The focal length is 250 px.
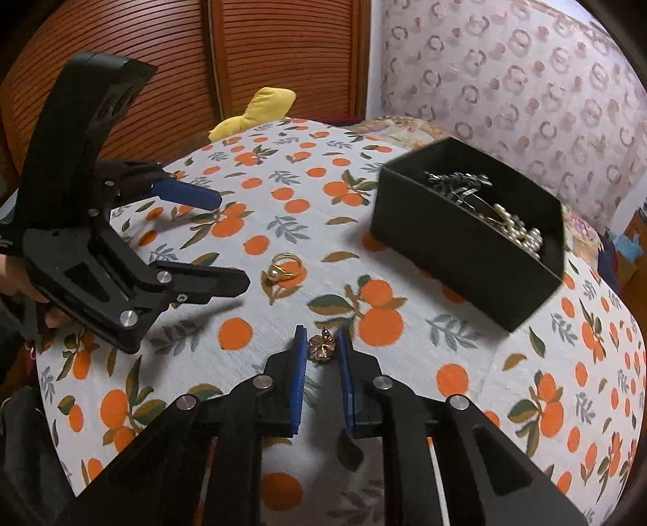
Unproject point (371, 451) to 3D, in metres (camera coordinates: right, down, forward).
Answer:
(0.023, 0.084, 0.093)

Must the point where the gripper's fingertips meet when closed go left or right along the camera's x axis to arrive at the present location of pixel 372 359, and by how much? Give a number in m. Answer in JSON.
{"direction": "right", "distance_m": 0.019}

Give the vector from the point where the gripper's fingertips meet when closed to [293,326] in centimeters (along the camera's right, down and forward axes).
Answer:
(-1.7, -0.7, 0.7)

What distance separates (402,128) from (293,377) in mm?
1239

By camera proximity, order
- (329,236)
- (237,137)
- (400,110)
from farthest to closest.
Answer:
1. (400,110)
2. (237,137)
3. (329,236)

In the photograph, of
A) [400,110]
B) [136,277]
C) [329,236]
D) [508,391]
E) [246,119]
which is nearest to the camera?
[136,277]

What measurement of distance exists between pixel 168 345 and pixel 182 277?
0.06 meters

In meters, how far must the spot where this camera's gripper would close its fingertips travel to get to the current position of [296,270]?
0.05

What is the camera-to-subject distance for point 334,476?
0.09 m

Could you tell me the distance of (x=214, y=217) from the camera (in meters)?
0.20

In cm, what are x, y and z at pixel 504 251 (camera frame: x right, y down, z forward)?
(9.5, -1.1, 10.5)

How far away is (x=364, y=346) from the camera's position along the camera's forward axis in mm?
129

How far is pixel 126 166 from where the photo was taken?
0.13 metres

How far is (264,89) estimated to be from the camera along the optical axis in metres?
0.44

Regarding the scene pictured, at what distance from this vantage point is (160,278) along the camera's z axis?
8.9 cm

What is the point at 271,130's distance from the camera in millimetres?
337

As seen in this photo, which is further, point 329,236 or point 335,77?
point 335,77

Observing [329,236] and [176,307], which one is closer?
[176,307]

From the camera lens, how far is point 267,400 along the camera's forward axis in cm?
7.2

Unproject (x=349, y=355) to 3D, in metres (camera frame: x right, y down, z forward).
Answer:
(0.011, 0.034, 0.098)

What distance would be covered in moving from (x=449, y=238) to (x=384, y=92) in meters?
2.27

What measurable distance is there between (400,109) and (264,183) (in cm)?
212.3

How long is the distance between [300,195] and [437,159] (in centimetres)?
13.2

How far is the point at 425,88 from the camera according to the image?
4.738 feet

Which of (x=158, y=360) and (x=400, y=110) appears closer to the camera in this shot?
(x=158, y=360)

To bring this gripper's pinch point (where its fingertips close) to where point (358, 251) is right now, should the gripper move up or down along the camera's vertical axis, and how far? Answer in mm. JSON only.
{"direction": "up", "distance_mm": 51}

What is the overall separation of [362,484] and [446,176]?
23.2cm
